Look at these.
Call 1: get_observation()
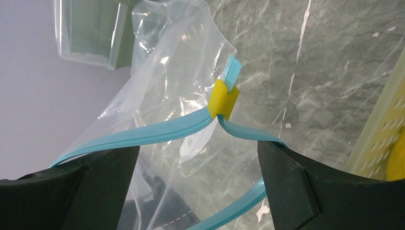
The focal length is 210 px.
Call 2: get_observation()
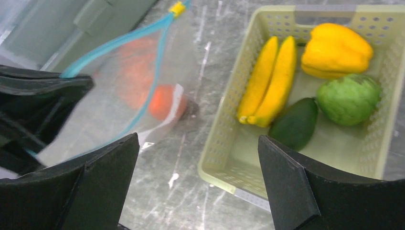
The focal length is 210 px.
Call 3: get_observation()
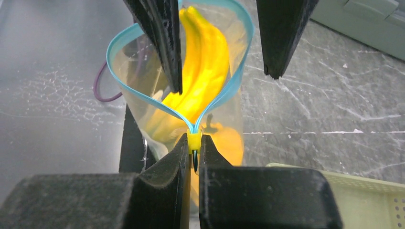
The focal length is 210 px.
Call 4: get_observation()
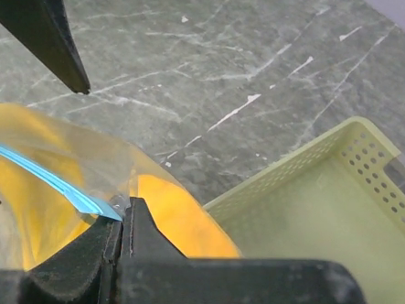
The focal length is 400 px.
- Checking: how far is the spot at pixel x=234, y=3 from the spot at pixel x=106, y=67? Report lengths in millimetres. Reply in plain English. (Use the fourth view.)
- It comes to 245 mm.
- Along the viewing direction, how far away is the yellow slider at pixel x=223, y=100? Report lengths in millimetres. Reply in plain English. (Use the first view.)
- Maybe 108 mm.
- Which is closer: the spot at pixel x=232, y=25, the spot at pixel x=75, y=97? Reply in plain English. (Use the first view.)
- The spot at pixel x=232, y=25 is nearer.
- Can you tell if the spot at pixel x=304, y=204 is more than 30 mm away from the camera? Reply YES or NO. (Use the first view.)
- YES
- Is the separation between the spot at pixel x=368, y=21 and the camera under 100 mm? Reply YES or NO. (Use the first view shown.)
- NO
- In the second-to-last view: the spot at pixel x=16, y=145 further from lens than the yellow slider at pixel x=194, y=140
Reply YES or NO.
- YES
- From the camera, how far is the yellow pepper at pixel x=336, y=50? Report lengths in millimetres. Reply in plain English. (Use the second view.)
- Somewhere near 291 mm.
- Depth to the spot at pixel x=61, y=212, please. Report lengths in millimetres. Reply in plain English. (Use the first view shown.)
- The depth is 70 mm.
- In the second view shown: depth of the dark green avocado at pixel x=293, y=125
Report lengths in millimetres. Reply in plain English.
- Approximately 295 mm.
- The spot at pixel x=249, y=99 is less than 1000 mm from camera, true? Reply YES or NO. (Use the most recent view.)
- YES
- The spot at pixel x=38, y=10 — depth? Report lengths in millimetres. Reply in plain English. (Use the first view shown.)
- Looks like 500 mm.
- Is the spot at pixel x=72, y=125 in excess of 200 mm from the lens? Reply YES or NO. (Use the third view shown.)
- YES
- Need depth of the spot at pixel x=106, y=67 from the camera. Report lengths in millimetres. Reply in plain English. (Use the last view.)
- It's 589 mm away.
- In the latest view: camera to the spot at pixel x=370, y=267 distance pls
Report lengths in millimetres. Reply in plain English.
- Roughly 503 mm from the viewpoint.
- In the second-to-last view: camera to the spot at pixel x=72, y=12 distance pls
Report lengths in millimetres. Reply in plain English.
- That's 572 mm.
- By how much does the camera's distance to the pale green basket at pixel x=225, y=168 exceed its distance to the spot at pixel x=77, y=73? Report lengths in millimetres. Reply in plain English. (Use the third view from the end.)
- I'd say 171 mm.
